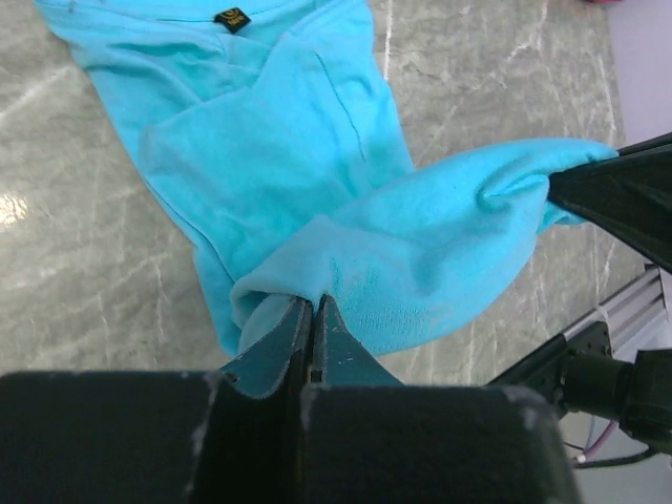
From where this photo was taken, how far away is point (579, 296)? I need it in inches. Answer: Point (579, 296) sits about 19 inches away.
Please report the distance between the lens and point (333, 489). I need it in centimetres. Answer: Roughly 3 centimetres.
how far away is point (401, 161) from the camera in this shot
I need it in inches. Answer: 13 inches from the camera.
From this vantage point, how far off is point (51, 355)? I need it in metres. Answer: Somewhere near 0.21 metres.
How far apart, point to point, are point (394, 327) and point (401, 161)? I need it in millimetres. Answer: It comes to 192 millimetres.
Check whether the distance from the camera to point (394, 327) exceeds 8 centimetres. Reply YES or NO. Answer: YES
